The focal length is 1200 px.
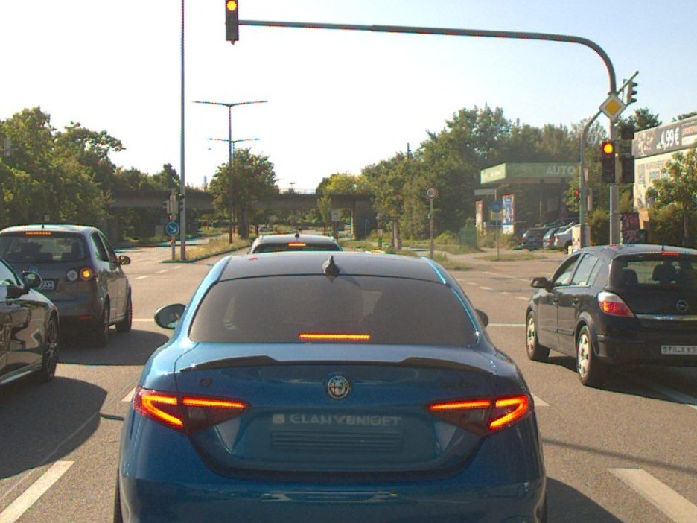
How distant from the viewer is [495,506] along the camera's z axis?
4.56 metres

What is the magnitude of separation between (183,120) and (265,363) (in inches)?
2265

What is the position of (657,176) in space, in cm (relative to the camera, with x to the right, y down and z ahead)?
(1689, -444, 6580)

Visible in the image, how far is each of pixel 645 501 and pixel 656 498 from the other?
21cm

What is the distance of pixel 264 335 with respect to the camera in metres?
4.60

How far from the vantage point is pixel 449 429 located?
4603mm

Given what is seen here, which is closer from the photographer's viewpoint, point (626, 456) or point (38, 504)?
point (38, 504)

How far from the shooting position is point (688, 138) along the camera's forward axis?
198 ft

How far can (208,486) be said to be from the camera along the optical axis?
455cm

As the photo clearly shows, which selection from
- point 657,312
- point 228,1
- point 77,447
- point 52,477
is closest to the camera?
point 52,477

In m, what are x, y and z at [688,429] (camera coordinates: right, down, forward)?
(2.76, 1.30, 9.84)

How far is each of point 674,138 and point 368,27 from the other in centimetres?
4167

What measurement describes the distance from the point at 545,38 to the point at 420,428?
833 inches

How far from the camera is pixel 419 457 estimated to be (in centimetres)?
462

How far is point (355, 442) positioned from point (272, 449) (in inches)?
12.4

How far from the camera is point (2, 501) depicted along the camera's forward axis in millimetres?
6892

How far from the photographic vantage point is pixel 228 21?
24.2 metres

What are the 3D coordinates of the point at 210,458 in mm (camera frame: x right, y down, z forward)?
(-525, 712, 4568)

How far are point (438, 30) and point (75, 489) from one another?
18.7m

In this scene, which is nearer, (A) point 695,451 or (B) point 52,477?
(B) point 52,477

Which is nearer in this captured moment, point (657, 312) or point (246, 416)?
point (246, 416)

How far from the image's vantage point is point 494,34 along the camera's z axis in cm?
2472

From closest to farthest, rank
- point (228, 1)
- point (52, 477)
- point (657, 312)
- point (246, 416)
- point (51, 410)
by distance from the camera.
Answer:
point (246, 416) < point (52, 477) < point (51, 410) < point (657, 312) < point (228, 1)
